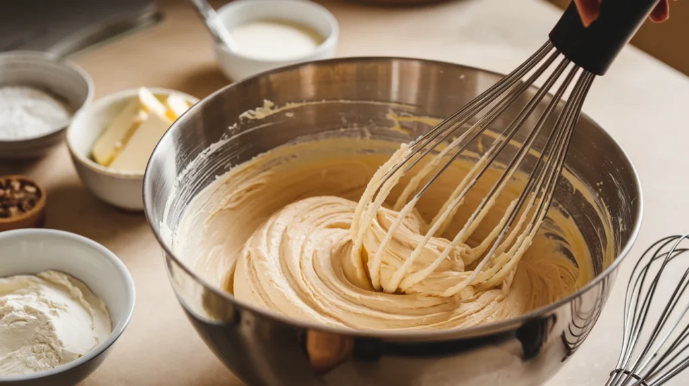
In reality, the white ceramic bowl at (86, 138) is 3.5 inches wide.
